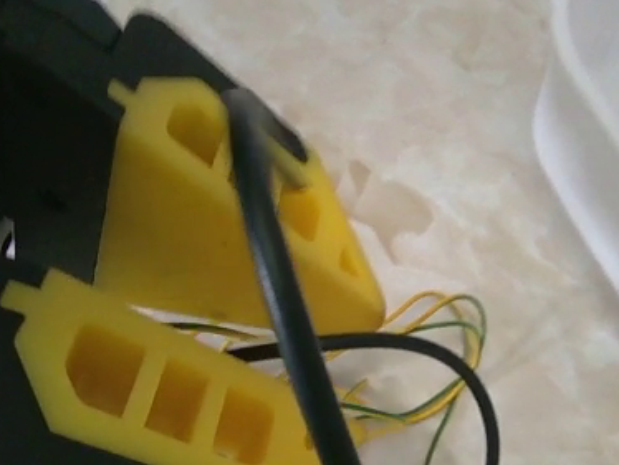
Q1. I'd like the distance from the camera to pixel x=220, y=379.
A1. approximately 9.6 cm

Q2. How far away does pixel x=78, y=444 sit from the point where this was shot?
A2. approximately 7.9 cm

Q3. Which of pixel x=376, y=252 and pixel x=10, y=356 is at the greater distance from the camera?
A3. pixel x=376, y=252

Q4. Give me the depth of pixel x=336, y=373.
A4. approximately 21.3 cm

Q5. Camera-to-pixel x=489, y=273 range?
A5. approximately 22.9 cm

Q6. what is distance of pixel x=556, y=411 to the camera
A6. approximately 20.5 cm

